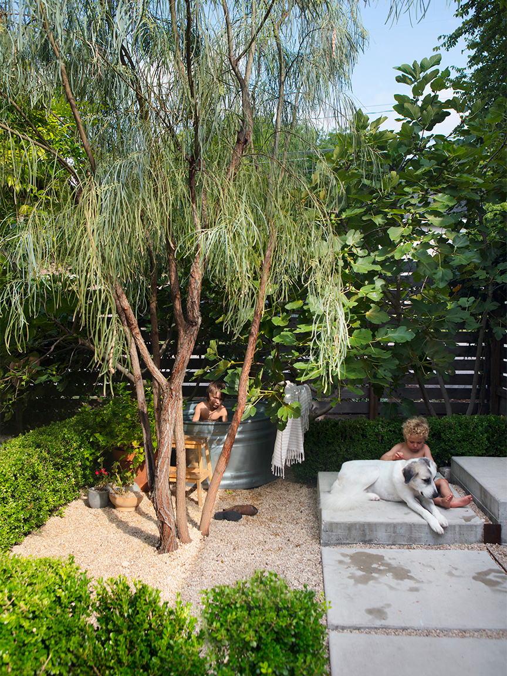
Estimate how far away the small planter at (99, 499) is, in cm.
382.4
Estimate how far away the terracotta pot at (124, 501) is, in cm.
368.6
